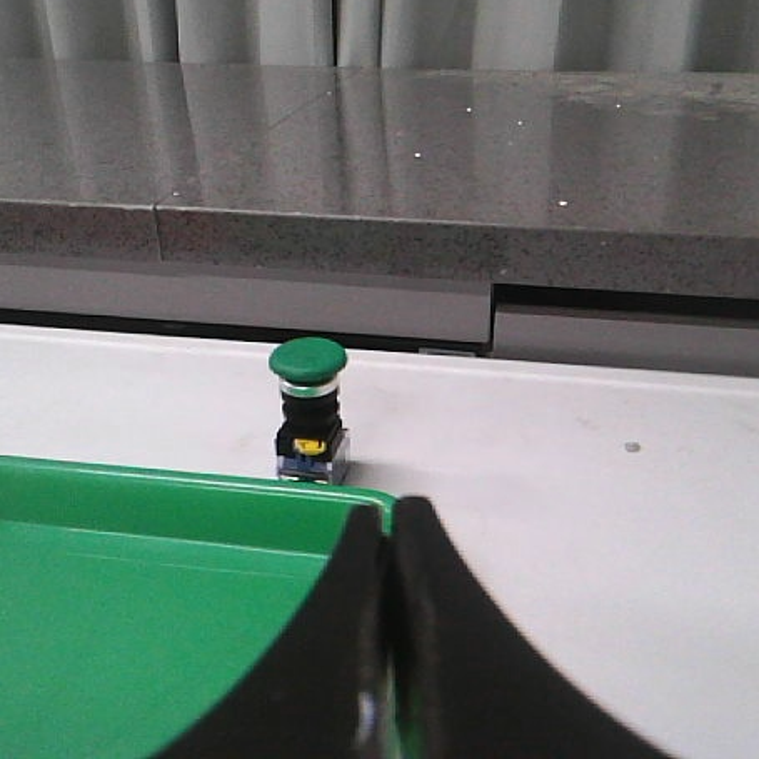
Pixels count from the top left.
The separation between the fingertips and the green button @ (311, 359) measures 284 millimeters.
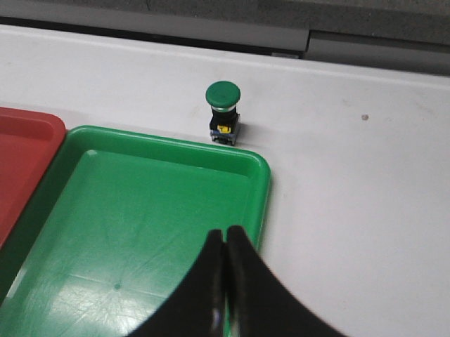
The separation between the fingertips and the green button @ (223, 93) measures 277 millimeters.
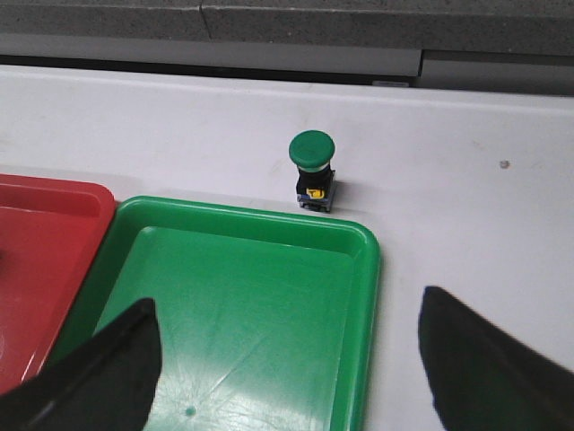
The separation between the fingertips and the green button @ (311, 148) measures 259 millimeters.
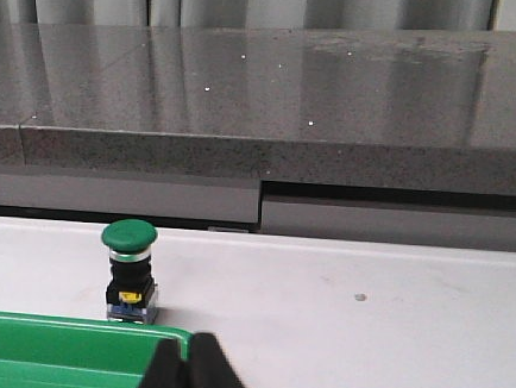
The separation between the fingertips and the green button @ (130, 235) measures 284 millimeters.
